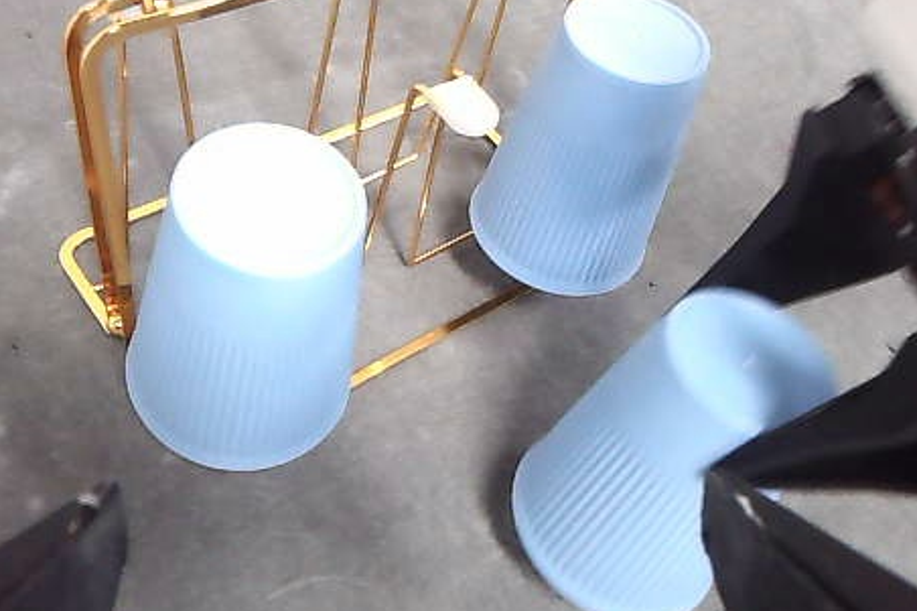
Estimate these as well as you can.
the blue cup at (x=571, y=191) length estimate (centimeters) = 12.5
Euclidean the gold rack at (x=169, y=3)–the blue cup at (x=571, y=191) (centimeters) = 17.3
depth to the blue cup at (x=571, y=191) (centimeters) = 36.6
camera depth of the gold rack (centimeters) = 26.3
